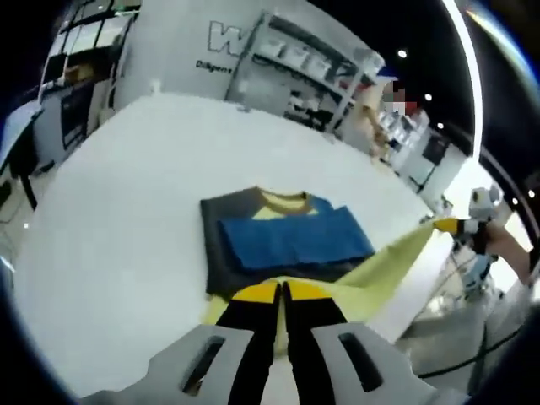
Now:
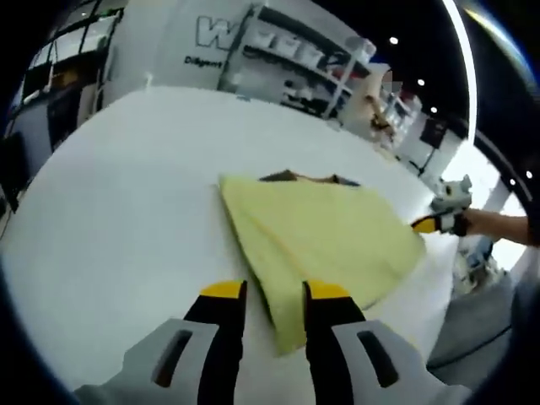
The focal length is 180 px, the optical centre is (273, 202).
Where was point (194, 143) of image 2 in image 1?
[189, 160]
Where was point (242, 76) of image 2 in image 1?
[250, 84]
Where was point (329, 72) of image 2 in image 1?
[336, 83]
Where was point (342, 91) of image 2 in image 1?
[348, 103]
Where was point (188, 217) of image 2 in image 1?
[176, 222]
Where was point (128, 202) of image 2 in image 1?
[134, 207]
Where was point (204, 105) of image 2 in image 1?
[205, 119]
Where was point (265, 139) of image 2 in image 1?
[253, 156]
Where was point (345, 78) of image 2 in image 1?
[352, 90]
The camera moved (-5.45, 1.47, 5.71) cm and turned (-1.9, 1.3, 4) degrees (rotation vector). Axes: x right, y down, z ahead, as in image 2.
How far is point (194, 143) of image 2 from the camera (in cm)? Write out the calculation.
Same point in image 1: (189, 160)
Lens distortion: too large to triangulate
Estimated depth ≈ 28.0 cm
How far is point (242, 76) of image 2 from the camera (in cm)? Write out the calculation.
Same point in image 1: (250, 84)
Lens distortion: too large to triangulate
Estimated depth ≈ 145.3 cm
